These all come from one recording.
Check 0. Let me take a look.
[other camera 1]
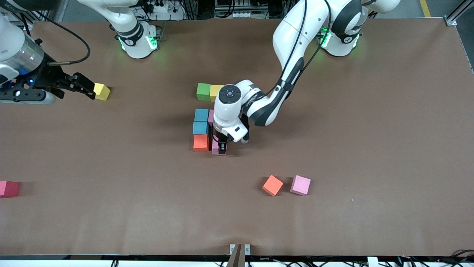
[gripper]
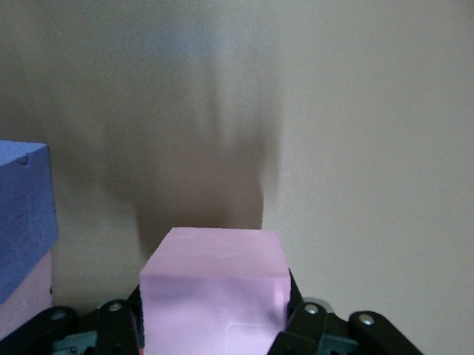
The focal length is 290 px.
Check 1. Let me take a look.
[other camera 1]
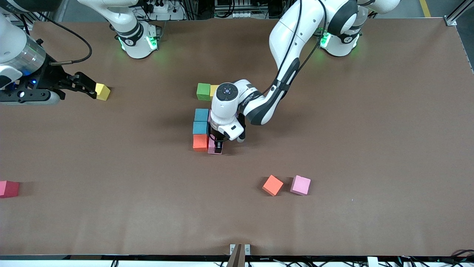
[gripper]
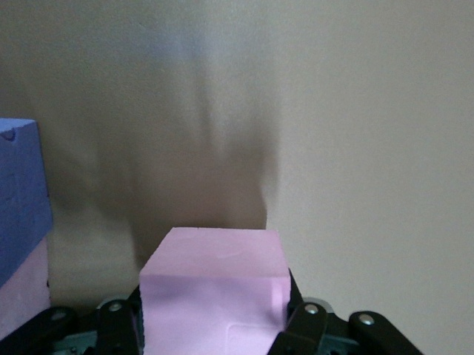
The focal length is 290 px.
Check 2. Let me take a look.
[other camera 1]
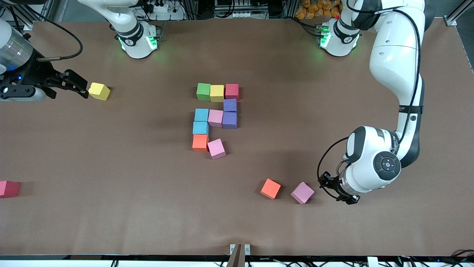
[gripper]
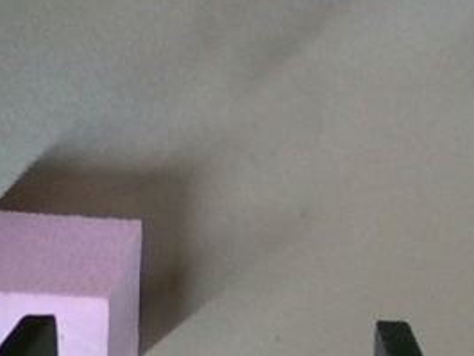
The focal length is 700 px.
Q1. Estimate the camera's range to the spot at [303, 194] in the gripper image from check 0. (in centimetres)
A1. around 19.4 cm

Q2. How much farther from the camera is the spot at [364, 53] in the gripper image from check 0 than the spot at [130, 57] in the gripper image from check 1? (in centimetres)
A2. 3.0 cm

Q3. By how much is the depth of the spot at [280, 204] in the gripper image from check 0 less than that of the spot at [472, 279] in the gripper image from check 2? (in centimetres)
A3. 8.2 cm

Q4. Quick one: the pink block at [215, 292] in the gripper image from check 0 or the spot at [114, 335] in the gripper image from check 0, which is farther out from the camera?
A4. the pink block at [215, 292] in the gripper image from check 0

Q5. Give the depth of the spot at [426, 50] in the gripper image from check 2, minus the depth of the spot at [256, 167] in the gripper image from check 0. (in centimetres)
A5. 6.1 cm

